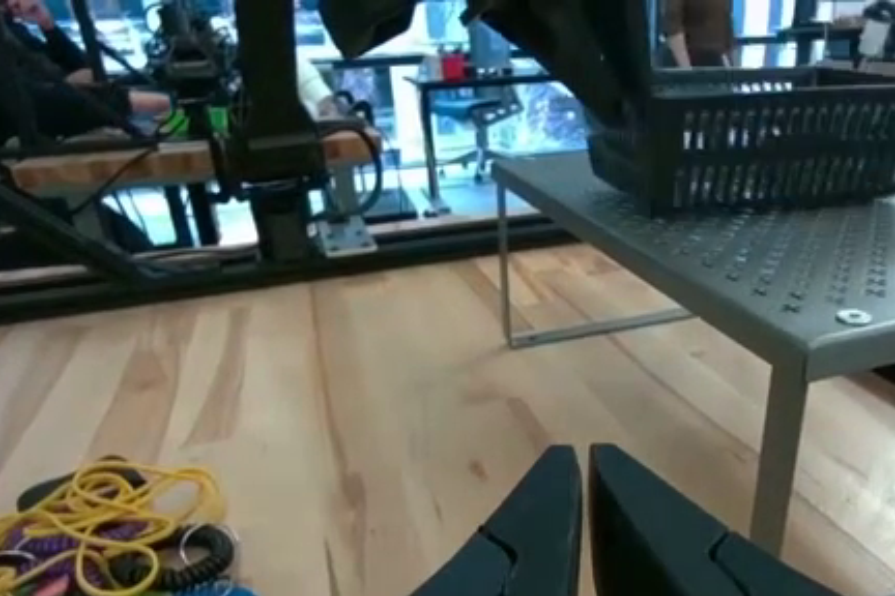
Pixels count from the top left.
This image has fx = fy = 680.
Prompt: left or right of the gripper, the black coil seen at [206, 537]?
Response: left

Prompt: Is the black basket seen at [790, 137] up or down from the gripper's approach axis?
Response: up

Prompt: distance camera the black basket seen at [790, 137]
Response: 0.291 m

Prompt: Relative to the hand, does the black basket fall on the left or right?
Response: right

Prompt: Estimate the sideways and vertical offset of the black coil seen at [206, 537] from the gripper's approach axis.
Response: 0.165 m to the left / 0.130 m down

